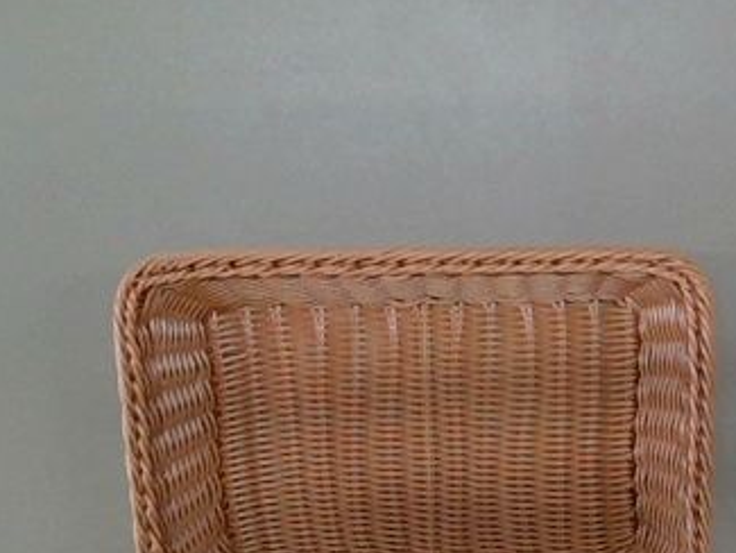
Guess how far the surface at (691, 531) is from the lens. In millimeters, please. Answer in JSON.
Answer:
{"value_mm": 489}
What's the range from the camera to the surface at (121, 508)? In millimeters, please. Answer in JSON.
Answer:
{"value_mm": 599}
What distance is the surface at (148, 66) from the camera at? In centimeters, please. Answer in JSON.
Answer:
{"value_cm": 57}
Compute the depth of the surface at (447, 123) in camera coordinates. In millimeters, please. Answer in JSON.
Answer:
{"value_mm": 547}
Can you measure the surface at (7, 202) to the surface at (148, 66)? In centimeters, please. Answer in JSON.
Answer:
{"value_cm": 12}
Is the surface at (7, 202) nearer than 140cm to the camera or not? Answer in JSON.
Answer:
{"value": true}
